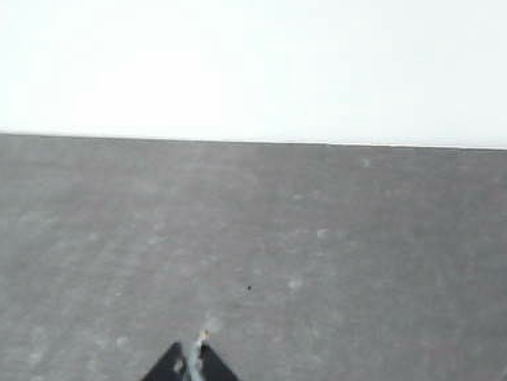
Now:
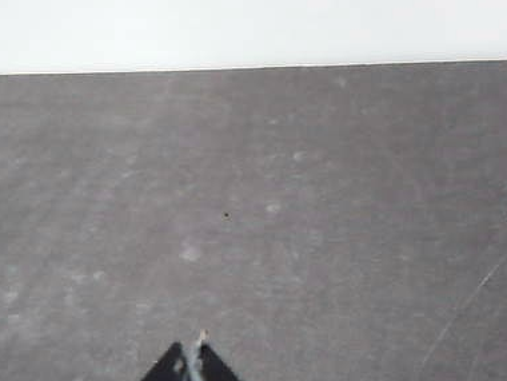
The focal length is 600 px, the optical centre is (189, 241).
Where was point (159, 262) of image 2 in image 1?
[182, 332]
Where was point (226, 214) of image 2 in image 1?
[248, 287]
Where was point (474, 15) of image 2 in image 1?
[497, 106]
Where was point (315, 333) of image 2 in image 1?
out of view
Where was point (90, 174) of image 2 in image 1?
[118, 238]
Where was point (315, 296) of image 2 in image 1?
[335, 377]
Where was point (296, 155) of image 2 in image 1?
[320, 232]
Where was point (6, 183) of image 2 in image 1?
[36, 242]
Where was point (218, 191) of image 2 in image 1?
[242, 264]
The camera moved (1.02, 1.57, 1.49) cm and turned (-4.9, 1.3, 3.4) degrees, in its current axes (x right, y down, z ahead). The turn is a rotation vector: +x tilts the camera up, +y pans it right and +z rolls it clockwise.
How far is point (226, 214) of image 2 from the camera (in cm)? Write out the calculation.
In image 1: (248, 287)
Lens distortion: small
With the camera's turn undone = (248, 287) rotated by (4.9, -1.3, -3.4) degrees = (235, 232)
Shift in y = 232 - 214 = 18 px
Pixels from centre = 232 - 241 = -9 px
Depth = (focal length * move down - pixels from centre * move ahead) / shift = (600 * 1.57 - (-9) * 1.49) / 18 = (942 - (-13.41)) / 18 = 955.41 / 18 = 53.1 cm
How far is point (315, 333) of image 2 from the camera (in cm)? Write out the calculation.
In image 1: out of view, so can't triangulate
Depth by eye: about 41.4 cm
